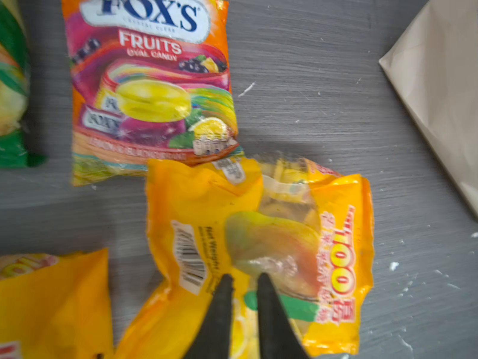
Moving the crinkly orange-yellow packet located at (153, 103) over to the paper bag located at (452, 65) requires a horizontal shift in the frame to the right.
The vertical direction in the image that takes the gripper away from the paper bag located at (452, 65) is down.
